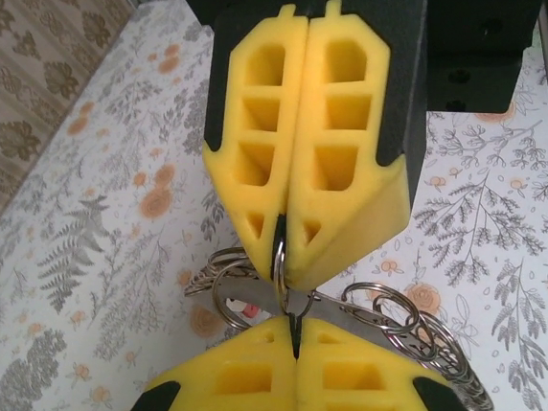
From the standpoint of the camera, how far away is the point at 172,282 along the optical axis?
0.401 m

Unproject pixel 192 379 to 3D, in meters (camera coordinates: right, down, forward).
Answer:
(-0.014, 0.030, 0.065)

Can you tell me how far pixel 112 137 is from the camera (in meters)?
0.575

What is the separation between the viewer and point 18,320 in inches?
17.63

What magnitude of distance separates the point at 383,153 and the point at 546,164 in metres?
0.339

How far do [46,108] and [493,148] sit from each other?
27.45 inches

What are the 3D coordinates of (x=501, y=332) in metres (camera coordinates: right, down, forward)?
(0.173, 0.097, 0.276)

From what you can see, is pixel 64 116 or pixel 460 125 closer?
pixel 460 125

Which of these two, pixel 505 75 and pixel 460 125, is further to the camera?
pixel 460 125

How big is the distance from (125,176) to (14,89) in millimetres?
281

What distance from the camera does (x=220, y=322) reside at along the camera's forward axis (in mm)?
359

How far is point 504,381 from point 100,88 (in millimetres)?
708

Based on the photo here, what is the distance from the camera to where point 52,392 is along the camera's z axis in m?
0.382

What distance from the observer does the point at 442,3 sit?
100 mm

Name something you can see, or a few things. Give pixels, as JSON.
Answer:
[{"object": "keyring", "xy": [411, 328]}]

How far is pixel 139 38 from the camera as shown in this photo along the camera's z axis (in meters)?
0.716

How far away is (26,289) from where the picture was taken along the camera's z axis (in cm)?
47.0

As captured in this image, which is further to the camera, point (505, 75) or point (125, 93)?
point (125, 93)
